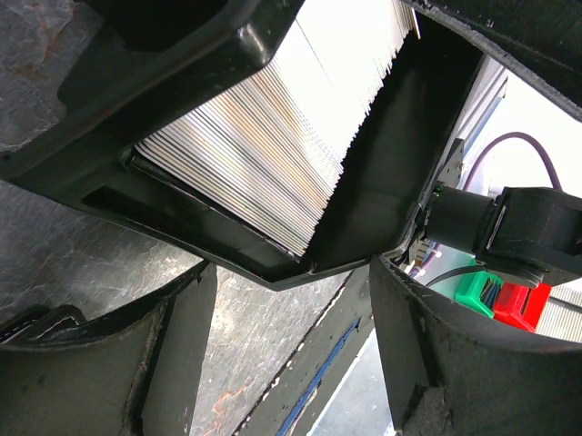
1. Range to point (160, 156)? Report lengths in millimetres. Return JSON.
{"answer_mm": 85}
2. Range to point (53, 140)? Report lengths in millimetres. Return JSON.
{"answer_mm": 69}
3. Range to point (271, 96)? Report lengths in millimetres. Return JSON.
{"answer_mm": 107}
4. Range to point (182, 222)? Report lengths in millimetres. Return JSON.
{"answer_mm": 106}
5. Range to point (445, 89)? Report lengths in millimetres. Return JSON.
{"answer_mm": 163}
